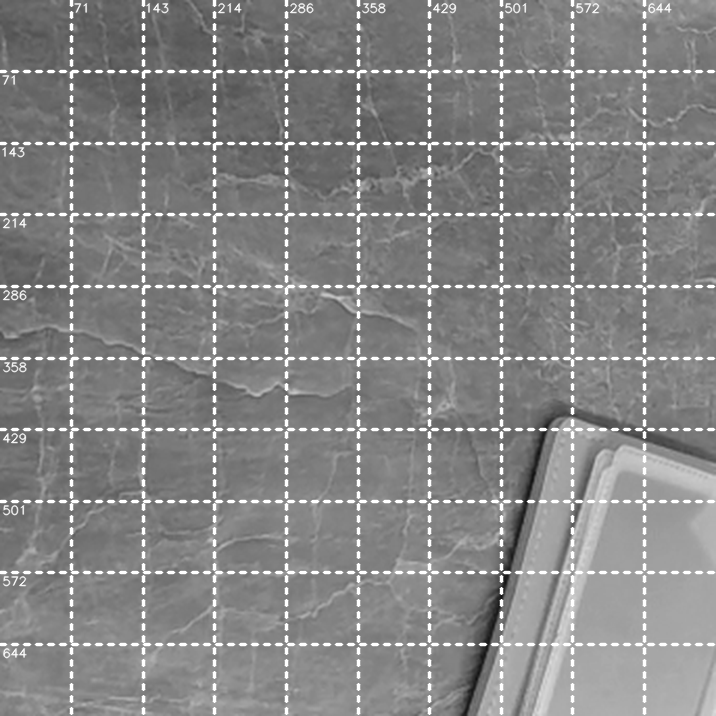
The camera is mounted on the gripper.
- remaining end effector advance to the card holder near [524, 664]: 3.2 inches
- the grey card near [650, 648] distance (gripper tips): 5.9 inches
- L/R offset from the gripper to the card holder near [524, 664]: 1.7 inches right
